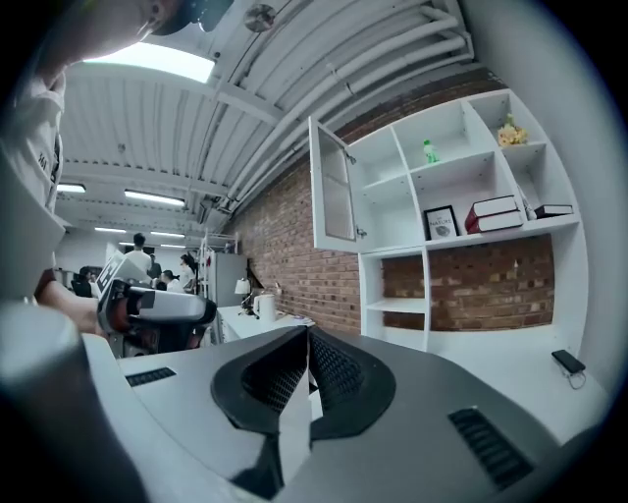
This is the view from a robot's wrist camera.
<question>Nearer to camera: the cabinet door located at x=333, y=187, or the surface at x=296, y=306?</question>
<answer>The cabinet door located at x=333, y=187</answer>
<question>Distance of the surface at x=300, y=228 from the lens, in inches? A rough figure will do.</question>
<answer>59 inches</answer>
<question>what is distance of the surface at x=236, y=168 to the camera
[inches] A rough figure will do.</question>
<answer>85 inches</answer>
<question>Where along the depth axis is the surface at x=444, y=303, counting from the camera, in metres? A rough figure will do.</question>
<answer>0.61 metres</answer>
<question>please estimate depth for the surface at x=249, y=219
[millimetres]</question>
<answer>2549 millimetres</answer>
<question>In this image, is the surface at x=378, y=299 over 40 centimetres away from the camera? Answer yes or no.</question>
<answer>Yes</answer>
